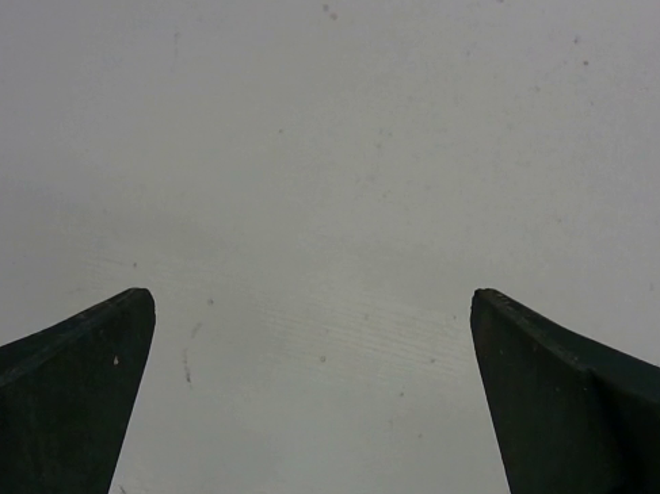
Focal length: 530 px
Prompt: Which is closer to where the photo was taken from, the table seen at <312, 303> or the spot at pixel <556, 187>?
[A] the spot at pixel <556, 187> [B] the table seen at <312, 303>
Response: [B]

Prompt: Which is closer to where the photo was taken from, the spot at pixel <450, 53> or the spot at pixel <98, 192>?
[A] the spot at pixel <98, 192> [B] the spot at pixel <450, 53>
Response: [A]

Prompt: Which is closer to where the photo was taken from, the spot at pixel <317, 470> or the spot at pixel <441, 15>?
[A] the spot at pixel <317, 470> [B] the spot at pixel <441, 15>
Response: [A]

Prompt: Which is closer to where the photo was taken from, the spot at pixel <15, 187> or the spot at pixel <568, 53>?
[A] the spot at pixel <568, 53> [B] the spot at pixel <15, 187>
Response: [B]

